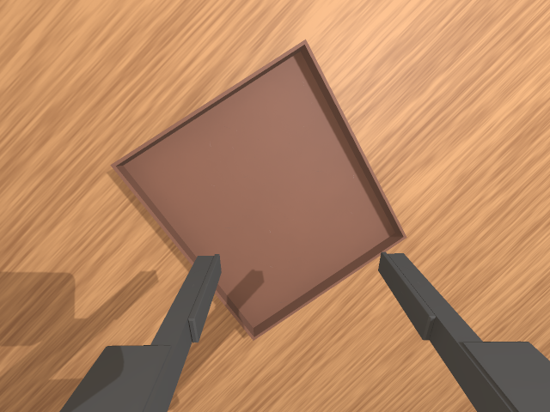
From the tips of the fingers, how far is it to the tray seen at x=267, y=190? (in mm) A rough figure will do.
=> 91
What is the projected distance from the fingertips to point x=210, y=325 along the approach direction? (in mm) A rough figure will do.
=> 65
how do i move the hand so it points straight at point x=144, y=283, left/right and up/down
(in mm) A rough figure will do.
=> left by 112 / down by 64
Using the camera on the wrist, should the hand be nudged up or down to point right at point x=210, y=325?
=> down
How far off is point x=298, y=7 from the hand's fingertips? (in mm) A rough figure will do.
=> 174
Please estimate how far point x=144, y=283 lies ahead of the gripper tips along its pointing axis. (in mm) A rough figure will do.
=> 65
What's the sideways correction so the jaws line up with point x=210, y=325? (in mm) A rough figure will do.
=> left by 65
